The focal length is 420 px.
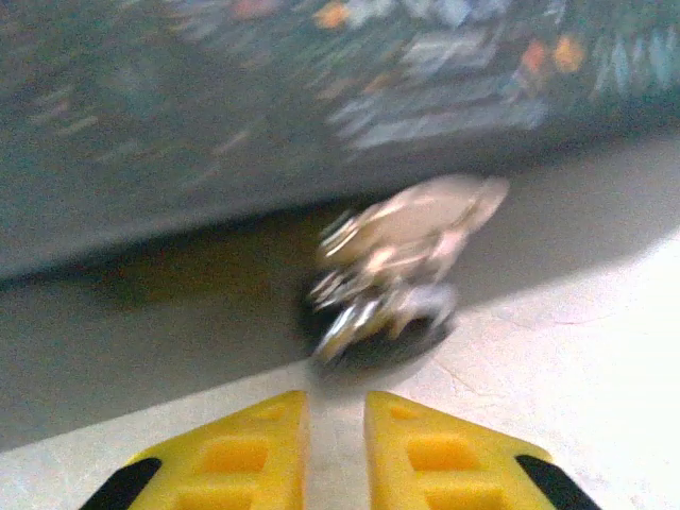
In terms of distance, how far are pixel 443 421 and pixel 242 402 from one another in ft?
0.193

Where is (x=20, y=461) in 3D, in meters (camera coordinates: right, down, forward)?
(-0.077, 0.051, 0.102)

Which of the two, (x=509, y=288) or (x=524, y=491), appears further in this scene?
(x=509, y=288)

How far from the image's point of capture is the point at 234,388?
11.4 centimetres

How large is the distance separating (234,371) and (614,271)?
0.418 feet

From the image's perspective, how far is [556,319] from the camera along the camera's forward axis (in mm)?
131

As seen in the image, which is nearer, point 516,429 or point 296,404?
point 296,404

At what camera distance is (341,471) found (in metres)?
0.107

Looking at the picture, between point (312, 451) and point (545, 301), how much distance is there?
0.280 ft

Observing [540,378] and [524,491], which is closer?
[524,491]

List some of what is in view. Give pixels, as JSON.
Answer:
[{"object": "padlock", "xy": [383, 308]}]

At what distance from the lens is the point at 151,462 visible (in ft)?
0.204

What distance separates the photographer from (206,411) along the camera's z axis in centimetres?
11.0

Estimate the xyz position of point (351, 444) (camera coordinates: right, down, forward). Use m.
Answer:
(0.005, 0.050, 0.110)

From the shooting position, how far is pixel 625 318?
13.2 centimetres

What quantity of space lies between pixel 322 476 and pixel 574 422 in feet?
0.238

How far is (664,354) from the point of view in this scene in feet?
0.420

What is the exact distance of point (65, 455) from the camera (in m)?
0.103
